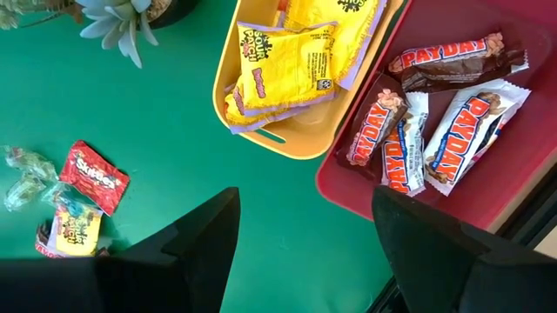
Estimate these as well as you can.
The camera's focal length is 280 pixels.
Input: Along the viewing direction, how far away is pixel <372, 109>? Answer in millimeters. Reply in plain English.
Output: Roughly 220 mm from the viewpoint.
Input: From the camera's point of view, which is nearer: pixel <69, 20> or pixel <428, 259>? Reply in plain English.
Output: Closer: pixel <428, 259>
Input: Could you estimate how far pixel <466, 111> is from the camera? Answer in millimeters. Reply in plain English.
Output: 225 mm.
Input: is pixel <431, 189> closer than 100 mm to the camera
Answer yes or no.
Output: No
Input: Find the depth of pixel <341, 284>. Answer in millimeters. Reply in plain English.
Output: I'd say 324 mm.
